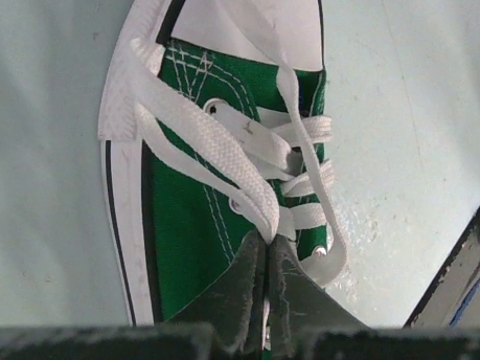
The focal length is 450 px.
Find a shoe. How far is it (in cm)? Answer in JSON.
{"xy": [187, 201], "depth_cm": 17.1}
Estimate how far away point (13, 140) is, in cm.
14.8
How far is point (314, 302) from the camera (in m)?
0.089
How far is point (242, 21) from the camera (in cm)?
17.3
